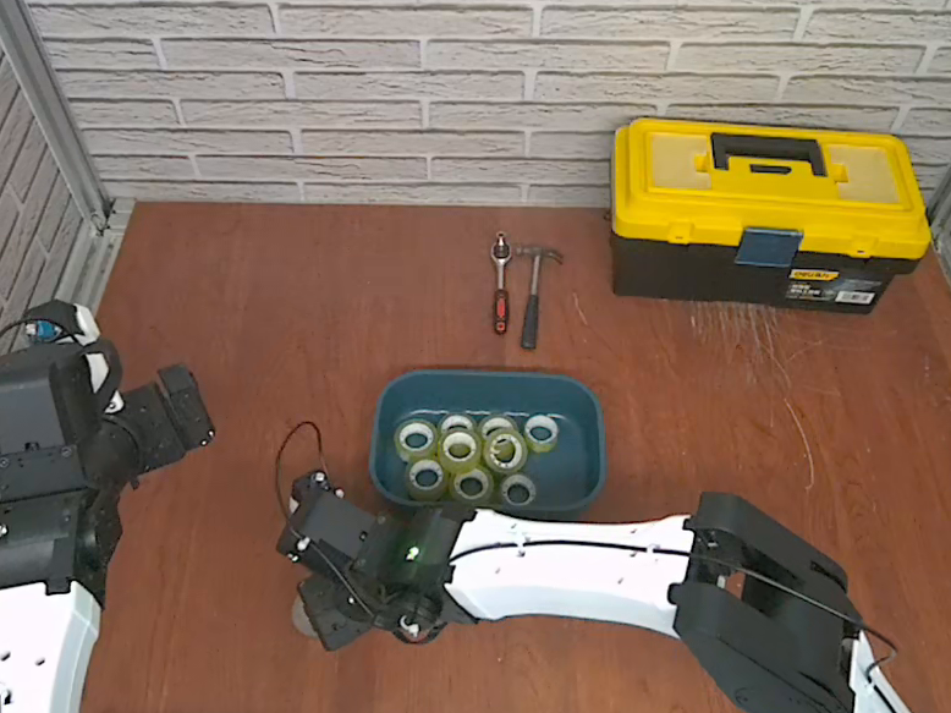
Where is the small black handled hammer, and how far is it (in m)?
(539, 253), 1.173 m
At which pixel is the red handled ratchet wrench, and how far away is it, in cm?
(501, 247), 116.7 cm
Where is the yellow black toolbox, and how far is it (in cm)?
(819, 218), 100.4 cm
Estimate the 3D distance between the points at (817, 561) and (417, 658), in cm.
44.7
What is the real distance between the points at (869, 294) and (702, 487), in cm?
33.3
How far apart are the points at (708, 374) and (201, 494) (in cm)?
60.1
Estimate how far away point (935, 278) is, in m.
1.176
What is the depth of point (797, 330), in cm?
110.7
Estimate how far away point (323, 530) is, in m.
0.672
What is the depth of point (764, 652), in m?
0.500
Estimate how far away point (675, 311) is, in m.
1.125
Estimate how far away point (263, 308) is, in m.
1.130
